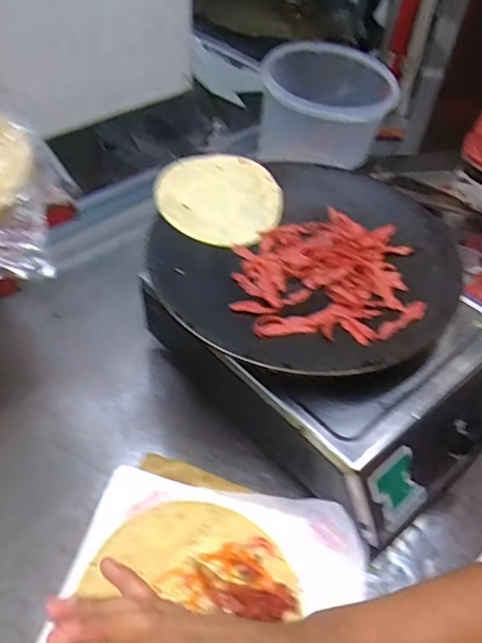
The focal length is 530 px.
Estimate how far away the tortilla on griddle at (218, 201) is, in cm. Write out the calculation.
Edge pixels: (154, 200), (283, 200)
True size ≈ 15.5 cm
Size in pixels = 283 − 154 = 129 px
Depth = focal length × true size ÷ size in pixels = 530 × 15.5 ÷ 129 = 63.7 cm
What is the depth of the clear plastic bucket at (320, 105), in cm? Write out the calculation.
Edge pixels: (262, 101), (399, 101)
True size ≈ 22.9 cm
Size in pixels = 399 − 262 = 137 px
Depth = focal length × true size ÷ size in pixels = 530 × 22.9 ÷ 137 = 88.6 cm
